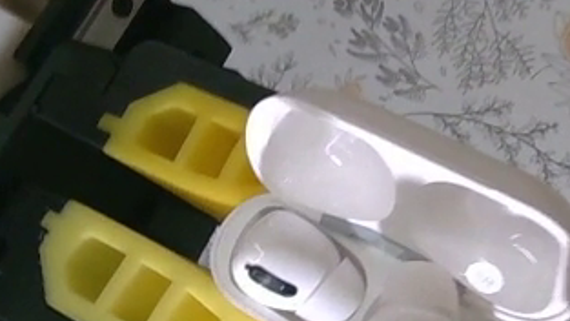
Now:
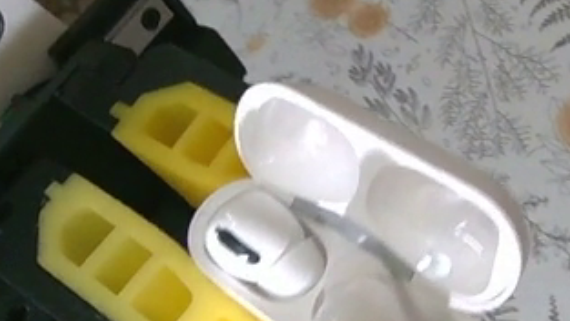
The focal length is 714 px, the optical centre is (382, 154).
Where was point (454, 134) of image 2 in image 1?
[451, 61]
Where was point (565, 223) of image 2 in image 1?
out of view
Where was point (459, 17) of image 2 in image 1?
out of view
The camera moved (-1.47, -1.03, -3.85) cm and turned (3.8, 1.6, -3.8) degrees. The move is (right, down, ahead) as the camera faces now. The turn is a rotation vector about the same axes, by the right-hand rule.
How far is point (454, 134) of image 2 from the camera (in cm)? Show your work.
Same point in image 1: (451, 61)
Lens distortion: small
Corrected for the turn = (451, 61) rotated by (-3.8, -1.6, 3.8) degrees = (435, 113)
Shift in y = 113 - 134 = -21 px
Pixels from centre = 113 - 154 = -41 px
Depth = (focal length · move down - pixels from centre · move ahead) / shift = (714 · (-1.03) - (-41) · (-3.85)) / (-21) = (-735.42 - 157.85) / (-21) = -893.27 / (-21) = 42.5 cm
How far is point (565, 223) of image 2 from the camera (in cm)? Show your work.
Same point in image 1: out of view, so can't triangulate
Depth by eye ≈ 37.4 cm
